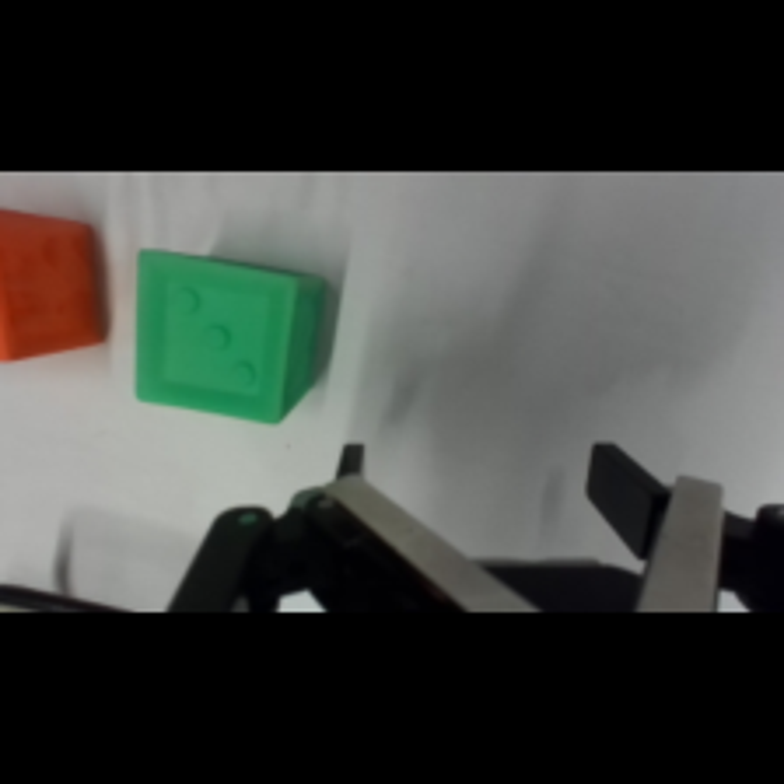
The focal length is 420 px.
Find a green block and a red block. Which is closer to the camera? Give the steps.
Green block: at (229, 334), depth ≈ 14.5 cm
Red block: at (50, 285), depth ≈ 16.7 cm
Compare the depths: 14.5 < 16.7
Answer: green block
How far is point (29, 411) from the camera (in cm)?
20.4
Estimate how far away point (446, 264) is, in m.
0.18
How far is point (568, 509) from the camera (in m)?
0.21
